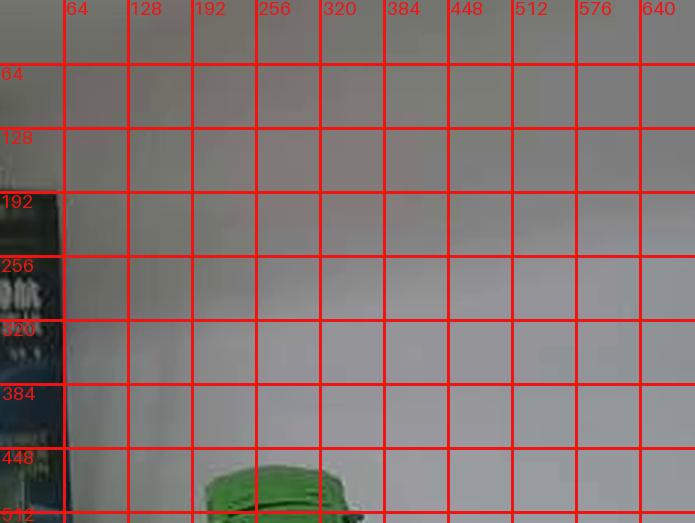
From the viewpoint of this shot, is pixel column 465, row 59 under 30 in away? Yep
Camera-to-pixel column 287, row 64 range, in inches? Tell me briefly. Along the camera's viewing axis, pixel column 287, row 64 is 19.3 in out.
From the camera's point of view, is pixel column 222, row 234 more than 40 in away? Nope
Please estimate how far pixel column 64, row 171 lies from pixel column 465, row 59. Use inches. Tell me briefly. Measured in 3D, the distance from pixel column 64, row 171 to pixel column 465, row 59 is 11.0 in.
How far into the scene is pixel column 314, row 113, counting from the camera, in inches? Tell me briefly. The z-distance from the camera to pixel column 314, row 113 is 18.9 in.
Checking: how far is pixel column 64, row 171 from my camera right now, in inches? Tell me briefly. Measured from the camera, pixel column 64, row 171 is 23.3 in away.
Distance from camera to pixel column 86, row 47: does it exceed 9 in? Yep
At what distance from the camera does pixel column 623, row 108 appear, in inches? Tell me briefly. The distance from the camera to pixel column 623, row 108 is 15.4 in.
